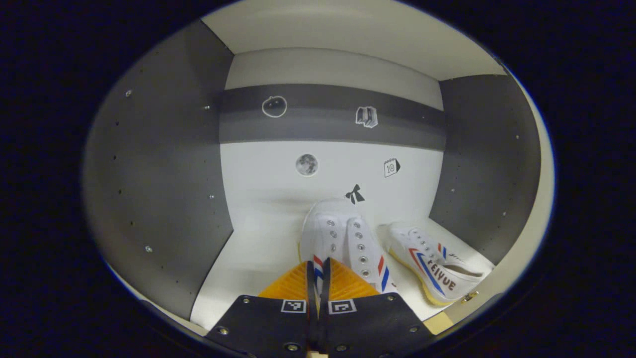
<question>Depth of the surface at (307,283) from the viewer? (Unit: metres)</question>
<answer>about 0.090 metres</answer>
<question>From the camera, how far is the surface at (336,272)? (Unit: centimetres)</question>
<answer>about 10.3 centimetres</answer>
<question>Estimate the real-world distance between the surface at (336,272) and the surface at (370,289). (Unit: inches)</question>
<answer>about 1.3 inches</answer>
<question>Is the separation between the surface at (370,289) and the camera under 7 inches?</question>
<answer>yes</answer>
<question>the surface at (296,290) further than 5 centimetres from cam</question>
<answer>yes</answer>
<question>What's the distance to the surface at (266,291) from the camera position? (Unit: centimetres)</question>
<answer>about 7.6 centimetres</answer>
